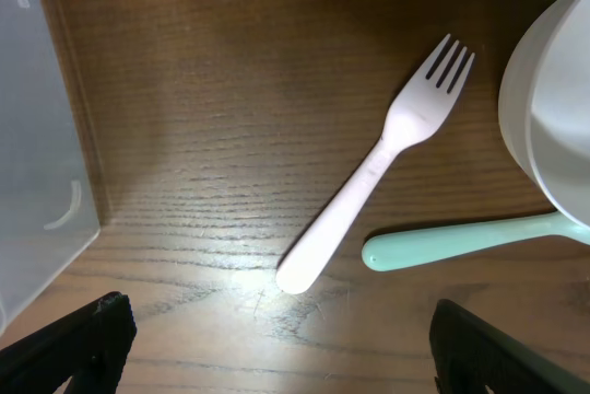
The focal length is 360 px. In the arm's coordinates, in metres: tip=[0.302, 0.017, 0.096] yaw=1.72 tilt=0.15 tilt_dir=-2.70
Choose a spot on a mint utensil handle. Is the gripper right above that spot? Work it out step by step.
Mint utensil handle: at (397, 251)
Where the gripper would land: (286, 202)
Gap right in the image ≈ 0.063 m
Gap up in the image ≈ -0.027 m
Image right, in the arm's axes = (cos(yaw), sin(yaw)) = (cos(1.72), sin(1.72)) = (-0.149, 0.989)
Image up, in the arm's axes = (-sin(yaw), cos(yaw)) = (-0.989, -0.149)
Move = gap right · image right + gap up · image up = 0.063 · (-0.149, 0.989) + (-0.027) · (-0.989, -0.149) = (0.017, 0.066) m
Target = tip + move = (0.302, 0.017) + (0.017, 0.066) = (0.319, 0.083) m
Distance to move = √(0.017² + 0.066²) = 0.068 m
Lined up (within 0.02 m)? 0.068 ≥ 0.02, so no
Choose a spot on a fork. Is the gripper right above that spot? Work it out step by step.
Fork: at (424, 103)
Where the gripper would land: (286, 202)
Gap right in the image ≈ 0.066 m
Gap up in the image ≈ 0.055 m
Image right, in the arm's axes = (cos(yaw), sin(yaw)) = (cos(1.72), sin(1.72)) = (-0.149, 0.989)
Image up, in the arm's axes = (-sin(yaw), cos(yaw)) = (-0.989, -0.149)
Move = gap right · image right + gap up · image up = 0.066 · (-0.149, 0.989) + 0.055 · (-0.989, -0.149) = (-0.064, 0.057) m
Target = tip + move = (0.302, 0.017) + (-0.064, 0.057) = (0.238, 0.074) m
Distance to move = √((-0.064)² + 0.057²) = 0.086 m
Lined up (within 0.02 m)? 0.086 ≥ 0.02, so no
